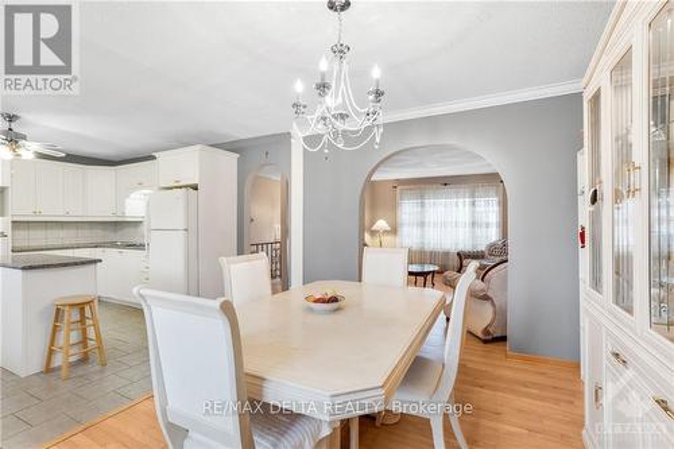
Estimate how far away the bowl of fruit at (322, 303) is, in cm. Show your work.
Endpoints: (305, 303), (345, 299)
Actual size ≈ 22.8 cm
Size in pixels = √((345 − 305)² + (303 − 299)²) = 40 px
Focal length ≈ 320 px
Depth = focal length × actual size / size in pixels = 320 × 22.8 / 40 = 182.4 cm
